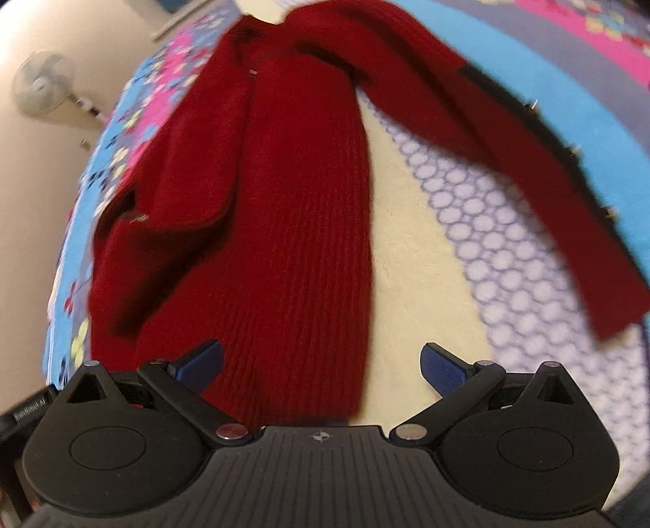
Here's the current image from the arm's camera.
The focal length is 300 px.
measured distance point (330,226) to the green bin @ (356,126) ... not in this picture
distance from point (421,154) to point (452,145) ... 2.8 centimetres
